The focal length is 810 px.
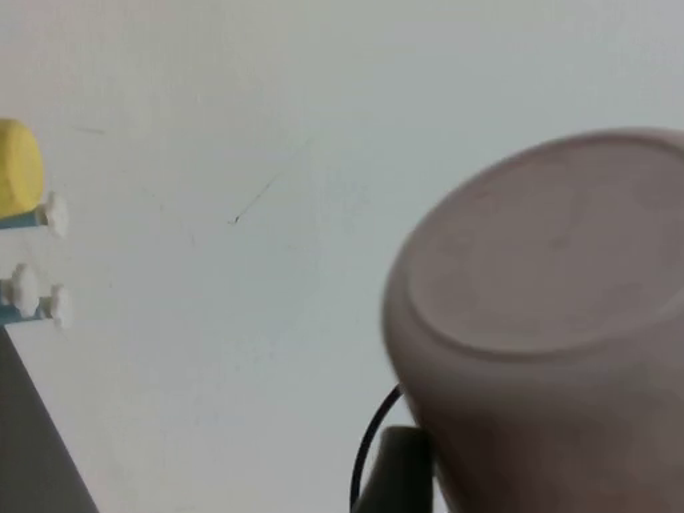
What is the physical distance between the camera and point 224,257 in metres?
0.809

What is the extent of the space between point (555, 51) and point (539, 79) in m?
0.027

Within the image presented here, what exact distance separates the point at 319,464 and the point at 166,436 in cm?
19.0

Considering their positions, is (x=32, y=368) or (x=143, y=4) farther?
(x=32, y=368)

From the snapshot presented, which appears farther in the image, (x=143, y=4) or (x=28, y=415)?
(x=28, y=415)

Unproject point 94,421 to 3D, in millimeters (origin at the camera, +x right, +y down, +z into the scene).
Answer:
(-286, 192, 949)

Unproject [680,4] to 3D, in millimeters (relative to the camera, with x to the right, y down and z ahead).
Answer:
(281, -209, 675)

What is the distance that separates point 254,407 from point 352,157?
35.1cm

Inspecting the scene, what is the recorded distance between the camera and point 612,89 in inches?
28.28

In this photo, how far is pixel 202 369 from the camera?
903mm

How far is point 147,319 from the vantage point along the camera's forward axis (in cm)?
85.5

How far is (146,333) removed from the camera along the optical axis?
0.867 meters

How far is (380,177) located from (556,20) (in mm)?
204

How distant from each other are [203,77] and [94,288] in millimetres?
261

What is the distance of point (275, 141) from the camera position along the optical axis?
2.402 feet

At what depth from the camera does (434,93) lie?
27.95 inches

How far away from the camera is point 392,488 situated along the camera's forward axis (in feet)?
0.304

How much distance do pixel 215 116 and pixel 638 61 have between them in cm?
36.9

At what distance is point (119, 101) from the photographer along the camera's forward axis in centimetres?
70.4

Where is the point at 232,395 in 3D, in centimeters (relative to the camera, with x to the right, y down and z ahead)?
(-12.5, 15.9, 93.0)
